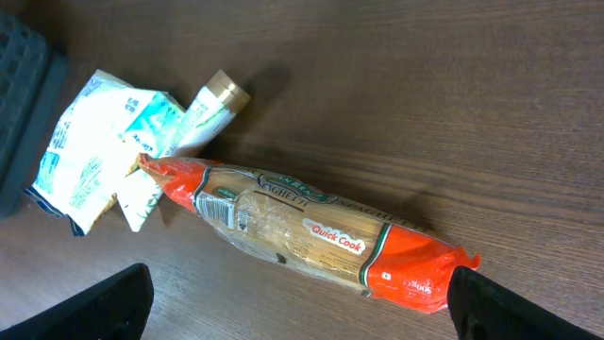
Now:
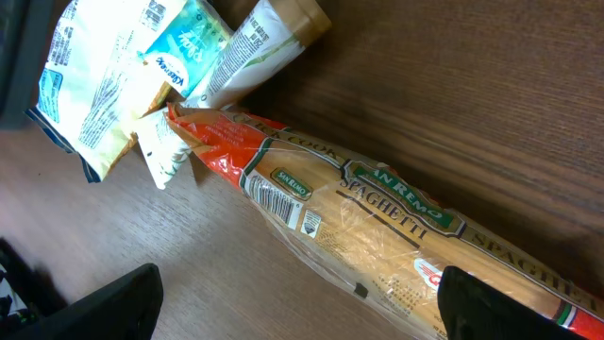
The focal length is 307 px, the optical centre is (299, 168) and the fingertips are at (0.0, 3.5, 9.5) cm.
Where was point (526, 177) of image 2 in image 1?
[377, 168]
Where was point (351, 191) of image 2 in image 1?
[262, 188]
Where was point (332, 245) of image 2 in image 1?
[257, 230]
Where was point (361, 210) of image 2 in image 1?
[269, 198]
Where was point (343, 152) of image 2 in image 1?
[261, 171]
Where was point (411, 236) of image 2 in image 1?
[298, 206]
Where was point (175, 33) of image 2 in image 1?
[146, 116]
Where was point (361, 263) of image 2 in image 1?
[274, 235]
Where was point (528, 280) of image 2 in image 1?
[368, 217]
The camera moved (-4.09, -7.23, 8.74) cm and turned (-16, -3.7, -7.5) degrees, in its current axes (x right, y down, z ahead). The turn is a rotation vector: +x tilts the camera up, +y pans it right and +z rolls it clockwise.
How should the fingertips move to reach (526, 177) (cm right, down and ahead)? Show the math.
Same point in image 1: (377, 168)
Lens distortion: small
Without the rotation = (377, 168) rotated by (16, 3.7, 7.5) degrees = (407, 92)
Shift in x = 407 − 526 = -119 px
Pixels from centre = 407 − 299 = 108 px
Depth = (focal length × move right − pixels from centre × move ahead) / shift = (307 × (-4.09) − 108 × 8.74) / (-119) = (-1255.63 − 943.92) / (-119) = -2199.55 / (-119) = 18.5 cm
Right of the camera = (x − centre x) × depth / focal length = (526 − 299) × 18.5 / 307 = 13.7 cm
Down from the camera = (y − centre y) × depth / focal length = (177 − 168) × 18.5 / 307 = 0.5 cm
Offset = (right, down, depth) − fingertips = (13.7, 0.5, 18.5) − (0.0, 3.5, 9.5) = (13.7, -3.0, 9.0) cm
Between the fingers? no
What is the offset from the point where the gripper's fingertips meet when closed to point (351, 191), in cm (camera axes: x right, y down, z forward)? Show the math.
Same point in image 1: (262, 188)
Lens distortion: small
Without the rotation = (262, 188) rotated by (16, 3.7, 7.5) degrees = (285, 98)
Shift in y = 98 − 191 = -93 px
Pixels from centre = 98 − 168 = -70 px
Depth = (focal length × move down − pixels from centre × move ahead) / shift = (307 × (-7.23) − (-70) × 8.74) / (-93) = (-2219.61 − (-611.8)) / (-93) = -1607.81 / (-93) = 17.3 cm
Right of the camera = (x − centre x) × depth / focal length = (351 − 299) × 17.3 / 307 = 2.9 cm
Down from the camera = (y − centre y) × depth / focal length = (191 − 168) × 17.3 / 307 = 1.3 cm
Offset = (right, down, depth) − fingertips = (2.9, 1.3, 17.3) − (0.0, 3.5, 9.5) = (2.9, -2.2, 7.8) cm
Between the fingers? no
